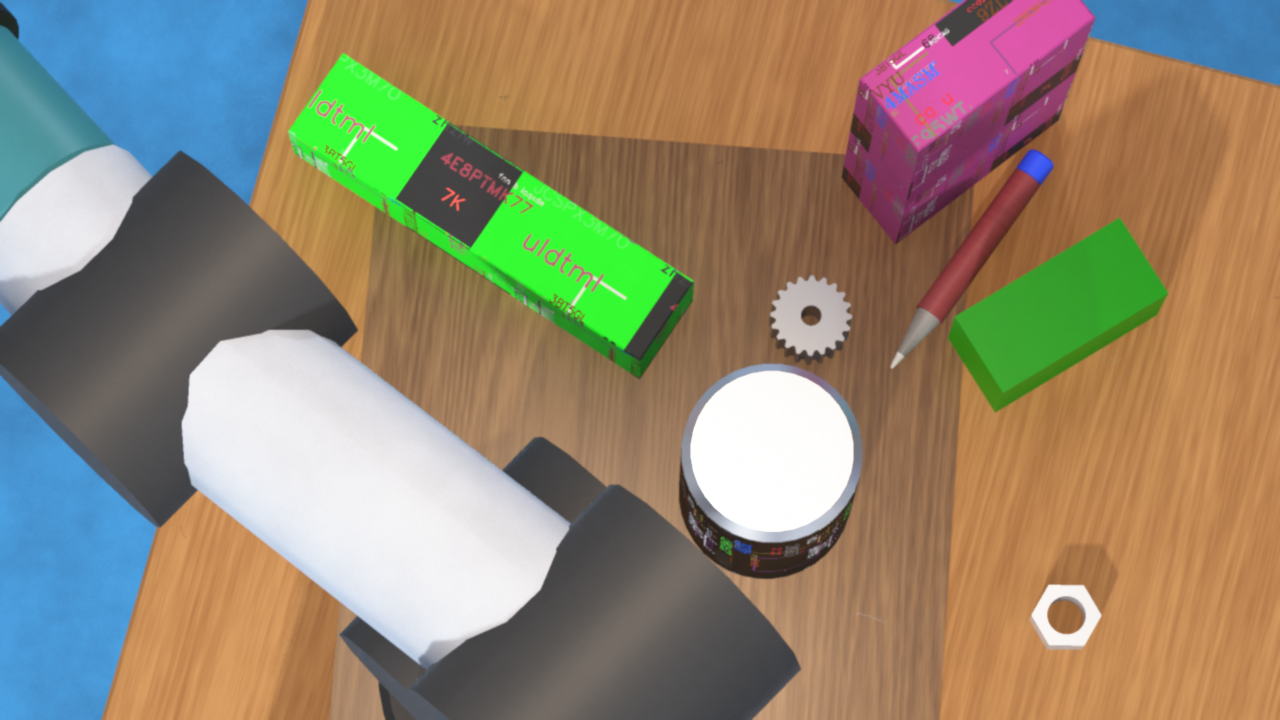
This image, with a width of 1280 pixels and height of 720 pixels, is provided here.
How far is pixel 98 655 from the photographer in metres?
2.89

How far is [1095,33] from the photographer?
116.78 inches

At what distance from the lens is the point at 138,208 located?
1923mm

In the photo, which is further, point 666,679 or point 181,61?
point 181,61

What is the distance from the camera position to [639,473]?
213.0 cm

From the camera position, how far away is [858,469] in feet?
6.63

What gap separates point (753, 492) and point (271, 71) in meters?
1.01

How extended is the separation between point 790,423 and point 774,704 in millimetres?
150

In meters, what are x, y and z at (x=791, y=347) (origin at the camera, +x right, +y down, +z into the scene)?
(0.065, -0.005, 2.122)

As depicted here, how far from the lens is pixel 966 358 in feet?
6.98

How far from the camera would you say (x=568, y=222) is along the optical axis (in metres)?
2.11

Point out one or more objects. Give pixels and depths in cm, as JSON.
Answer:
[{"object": "can", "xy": [769, 470], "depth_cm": 201.9}, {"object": "gear", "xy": [814, 305], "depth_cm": 212.3}]

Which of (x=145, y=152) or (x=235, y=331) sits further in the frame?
(x=145, y=152)

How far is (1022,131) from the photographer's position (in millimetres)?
2116

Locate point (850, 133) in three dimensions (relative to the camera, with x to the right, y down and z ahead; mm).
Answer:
(88, -95, 2073)

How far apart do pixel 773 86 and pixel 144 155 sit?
33.94 inches

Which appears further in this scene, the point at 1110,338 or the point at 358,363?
the point at 1110,338

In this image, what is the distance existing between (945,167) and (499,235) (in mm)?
194
